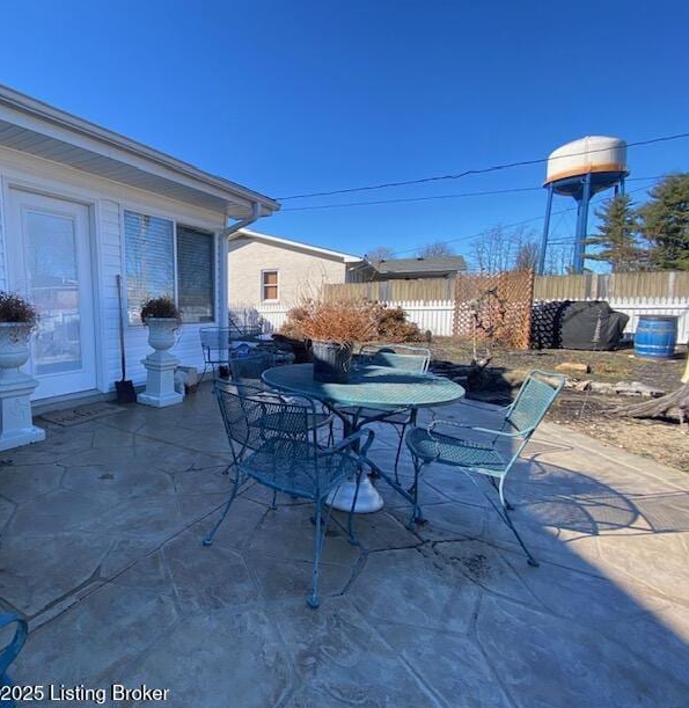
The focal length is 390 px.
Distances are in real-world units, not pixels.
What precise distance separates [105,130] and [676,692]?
15.7 feet

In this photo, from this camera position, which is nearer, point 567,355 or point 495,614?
point 495,614

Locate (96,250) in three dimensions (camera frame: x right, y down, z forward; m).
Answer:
(-2.65, -1.10, 4.16)

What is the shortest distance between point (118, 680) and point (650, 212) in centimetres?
2152

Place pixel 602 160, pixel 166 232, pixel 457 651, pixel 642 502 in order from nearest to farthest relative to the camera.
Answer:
pixel 457 651, pixel 642 502, pixel 166 232, pixel 602 160

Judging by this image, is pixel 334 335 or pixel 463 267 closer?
pixel 334 335

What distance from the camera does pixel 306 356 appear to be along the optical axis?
702 centimetres

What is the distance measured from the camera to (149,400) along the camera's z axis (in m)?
4.32

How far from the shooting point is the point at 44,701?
3.73 feet

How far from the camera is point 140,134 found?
8.99 m

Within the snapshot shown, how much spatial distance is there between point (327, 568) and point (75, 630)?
3.18ft

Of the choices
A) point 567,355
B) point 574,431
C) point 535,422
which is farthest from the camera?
point 567,355

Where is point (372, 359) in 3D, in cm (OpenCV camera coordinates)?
(22, 5, 320)

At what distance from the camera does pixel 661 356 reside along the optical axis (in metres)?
7.96

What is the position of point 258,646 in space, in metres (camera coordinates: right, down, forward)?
(-0.30, 1.02, 1.36)

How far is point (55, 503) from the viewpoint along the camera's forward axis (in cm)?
224

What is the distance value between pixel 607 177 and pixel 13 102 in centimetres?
1949

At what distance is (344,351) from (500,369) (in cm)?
501

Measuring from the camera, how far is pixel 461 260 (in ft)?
65.4

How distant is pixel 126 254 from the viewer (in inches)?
176

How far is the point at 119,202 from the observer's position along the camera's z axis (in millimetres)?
4339

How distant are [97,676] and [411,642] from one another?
1.04 metres

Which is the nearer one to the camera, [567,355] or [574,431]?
[574,431]
